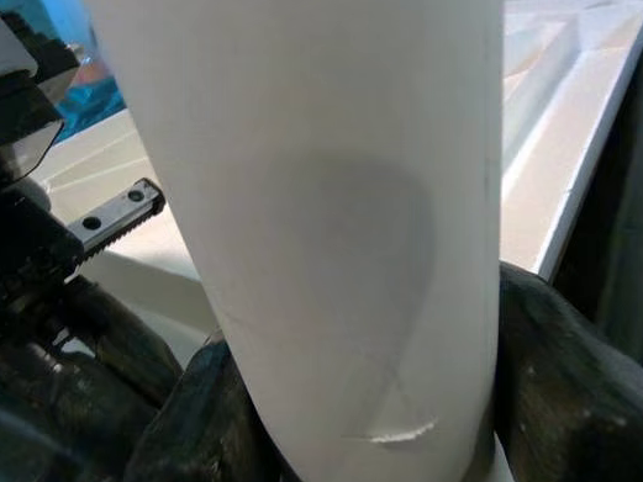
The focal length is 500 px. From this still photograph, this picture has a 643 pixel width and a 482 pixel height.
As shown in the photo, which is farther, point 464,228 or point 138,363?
point 138,363

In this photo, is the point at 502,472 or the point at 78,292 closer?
the point at 502,472

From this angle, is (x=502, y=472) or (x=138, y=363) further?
(x=138, y=363)

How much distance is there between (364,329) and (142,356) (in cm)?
10.4

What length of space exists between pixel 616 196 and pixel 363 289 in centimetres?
30.2

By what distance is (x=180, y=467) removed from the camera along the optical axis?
54 millimetres

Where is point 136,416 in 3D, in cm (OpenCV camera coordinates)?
(-4.8, 4.5, 12.7)

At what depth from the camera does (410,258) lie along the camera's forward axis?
2.10 inches

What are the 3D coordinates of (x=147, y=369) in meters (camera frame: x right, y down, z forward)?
(-0.049, 0.036, 0.138)

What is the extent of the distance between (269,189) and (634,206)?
0.303m

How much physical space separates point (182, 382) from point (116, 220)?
10.6cm

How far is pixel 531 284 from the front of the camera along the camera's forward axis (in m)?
0.070

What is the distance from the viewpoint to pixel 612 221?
0.275 meters

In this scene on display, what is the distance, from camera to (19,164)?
123 millimetres

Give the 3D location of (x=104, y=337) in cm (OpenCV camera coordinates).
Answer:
(-6.2, 2.7, 14.0)

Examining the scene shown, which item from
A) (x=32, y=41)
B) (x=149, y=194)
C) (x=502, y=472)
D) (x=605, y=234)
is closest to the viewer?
(x=502, y=472)

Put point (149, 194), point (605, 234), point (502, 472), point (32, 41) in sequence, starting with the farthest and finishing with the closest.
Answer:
point (605, 234) > point (149, 194) > point (32, 41) > point (502, 472)

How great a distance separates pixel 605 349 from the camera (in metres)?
0.060

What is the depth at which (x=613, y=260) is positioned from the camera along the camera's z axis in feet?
0.798

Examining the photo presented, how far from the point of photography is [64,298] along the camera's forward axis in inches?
5.59

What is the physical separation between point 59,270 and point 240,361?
3.79 inches

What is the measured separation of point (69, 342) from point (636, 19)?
579mm

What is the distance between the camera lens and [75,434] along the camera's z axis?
12.0 centimetres
